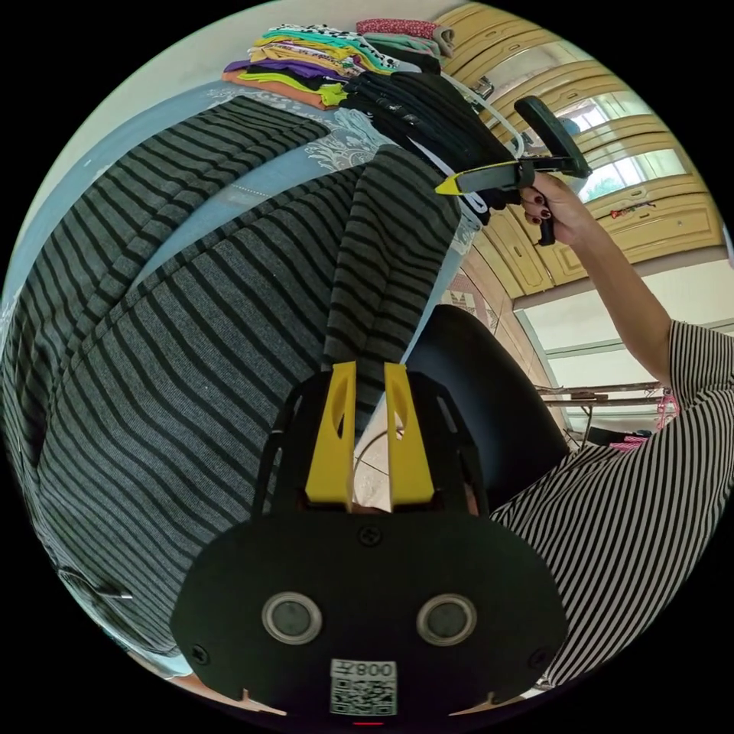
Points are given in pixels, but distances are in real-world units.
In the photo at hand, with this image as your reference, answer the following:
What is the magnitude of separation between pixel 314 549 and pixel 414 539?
2.6 centimetres

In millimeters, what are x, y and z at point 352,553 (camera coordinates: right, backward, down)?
(-4, -43, 46)

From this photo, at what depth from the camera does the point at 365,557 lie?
0.043 m

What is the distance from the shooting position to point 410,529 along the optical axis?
4.8 centimetres

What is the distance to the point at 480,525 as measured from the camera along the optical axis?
0.047 m

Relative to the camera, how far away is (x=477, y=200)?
0.440 meters

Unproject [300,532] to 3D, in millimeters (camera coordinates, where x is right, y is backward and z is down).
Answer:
(-19, -47, 43)

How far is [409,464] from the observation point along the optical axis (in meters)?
0.072

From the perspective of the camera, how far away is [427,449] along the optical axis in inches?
2.98

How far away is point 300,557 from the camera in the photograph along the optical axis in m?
0.042

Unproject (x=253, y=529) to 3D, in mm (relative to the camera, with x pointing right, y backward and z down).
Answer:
(-33, -46, 44)

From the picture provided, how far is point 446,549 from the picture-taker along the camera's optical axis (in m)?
0.043

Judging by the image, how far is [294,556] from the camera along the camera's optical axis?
1.64 inches
